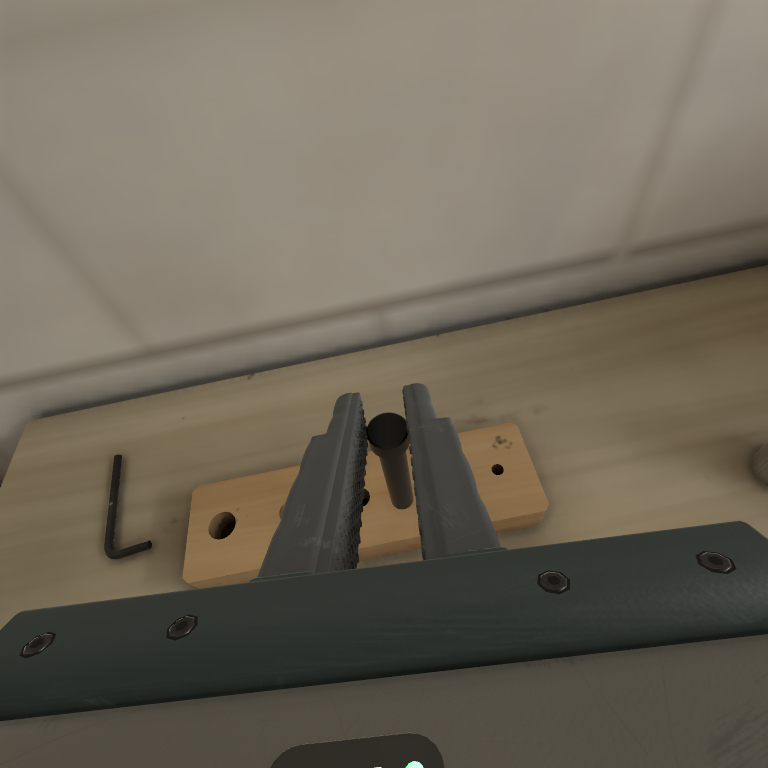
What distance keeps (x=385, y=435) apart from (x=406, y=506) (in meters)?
0.080

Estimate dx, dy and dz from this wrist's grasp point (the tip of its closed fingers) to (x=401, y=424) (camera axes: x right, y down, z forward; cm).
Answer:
(0.8, 0.6, -0.4)

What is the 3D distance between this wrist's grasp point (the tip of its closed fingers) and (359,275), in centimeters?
19.9

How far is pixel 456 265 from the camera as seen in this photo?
38.3cm

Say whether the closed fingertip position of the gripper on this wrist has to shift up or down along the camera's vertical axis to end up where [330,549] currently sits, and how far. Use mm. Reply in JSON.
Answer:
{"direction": "down", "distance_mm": 24}

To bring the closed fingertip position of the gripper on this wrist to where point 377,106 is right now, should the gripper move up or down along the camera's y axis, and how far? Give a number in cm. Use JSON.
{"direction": "up", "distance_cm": 18.7}

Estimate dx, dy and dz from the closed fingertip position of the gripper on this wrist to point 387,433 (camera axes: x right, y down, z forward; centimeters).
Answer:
(0.1, 1.0, -0.6)

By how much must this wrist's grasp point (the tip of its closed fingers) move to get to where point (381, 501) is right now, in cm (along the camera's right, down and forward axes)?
(-0.2, 6.9, 10.0)

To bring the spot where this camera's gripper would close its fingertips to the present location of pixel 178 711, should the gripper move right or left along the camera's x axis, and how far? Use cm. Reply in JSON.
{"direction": "left", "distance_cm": 2.7}

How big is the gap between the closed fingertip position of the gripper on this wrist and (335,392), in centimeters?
20.3

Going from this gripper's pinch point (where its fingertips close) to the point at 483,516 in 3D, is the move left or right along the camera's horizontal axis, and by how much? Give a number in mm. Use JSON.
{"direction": "right", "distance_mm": 23}

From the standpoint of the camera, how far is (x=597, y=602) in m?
0.062

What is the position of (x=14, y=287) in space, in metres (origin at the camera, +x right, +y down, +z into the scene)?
(-0.279, -0.073, 0.331)

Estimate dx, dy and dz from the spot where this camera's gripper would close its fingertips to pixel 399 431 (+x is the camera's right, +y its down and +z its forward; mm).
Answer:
(7, 9, -6)

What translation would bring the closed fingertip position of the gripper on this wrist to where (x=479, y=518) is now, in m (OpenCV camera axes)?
(0.021, 0.018, -0.107)

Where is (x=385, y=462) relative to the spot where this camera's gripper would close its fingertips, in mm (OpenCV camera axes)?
(0, 26, 9)

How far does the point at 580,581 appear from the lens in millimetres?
66

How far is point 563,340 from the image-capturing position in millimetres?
407
